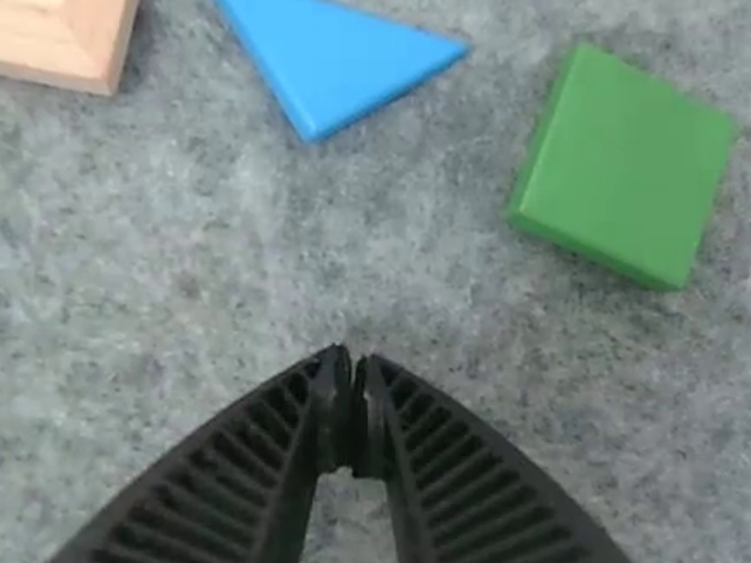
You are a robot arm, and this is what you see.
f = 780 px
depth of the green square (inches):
6
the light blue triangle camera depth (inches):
5
